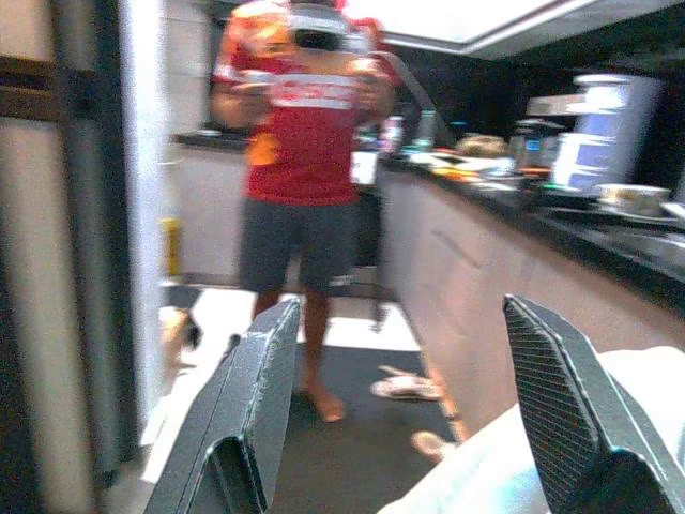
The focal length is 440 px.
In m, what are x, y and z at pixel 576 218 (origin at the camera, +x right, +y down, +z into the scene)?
(0.562, -0.090, 1.064)

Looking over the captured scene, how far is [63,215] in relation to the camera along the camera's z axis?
805mm

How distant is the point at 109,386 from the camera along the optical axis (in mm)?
1010

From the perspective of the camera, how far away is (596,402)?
0.07 meters

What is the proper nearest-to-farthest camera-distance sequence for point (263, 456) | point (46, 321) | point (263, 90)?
point (263, 456), point (46, 321), point (263, 90)

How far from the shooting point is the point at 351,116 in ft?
3.87

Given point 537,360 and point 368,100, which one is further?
point 368,100

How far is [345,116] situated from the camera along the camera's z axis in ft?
3.82

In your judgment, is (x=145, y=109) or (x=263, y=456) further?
(x=145, y=109)

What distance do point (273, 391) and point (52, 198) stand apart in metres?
0.90

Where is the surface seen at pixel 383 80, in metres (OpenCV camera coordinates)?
(0.091, -0.427, 1.065)

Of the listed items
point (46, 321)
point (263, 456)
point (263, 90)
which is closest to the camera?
point (263, 456)

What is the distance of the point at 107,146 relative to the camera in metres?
0.89

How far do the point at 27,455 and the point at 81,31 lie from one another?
33.39 inches

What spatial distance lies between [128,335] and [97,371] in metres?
0.11

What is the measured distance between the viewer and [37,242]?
2.702 feet

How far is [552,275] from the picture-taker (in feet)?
3.35

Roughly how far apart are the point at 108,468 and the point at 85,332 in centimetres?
40.8

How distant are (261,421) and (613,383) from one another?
0.06 m

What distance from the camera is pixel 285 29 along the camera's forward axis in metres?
1.04

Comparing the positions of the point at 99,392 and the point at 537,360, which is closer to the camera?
the point at 537,360

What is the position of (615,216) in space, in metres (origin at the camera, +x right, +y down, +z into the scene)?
(0.661, -0.095, 1.067)

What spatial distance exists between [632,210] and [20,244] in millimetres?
1413
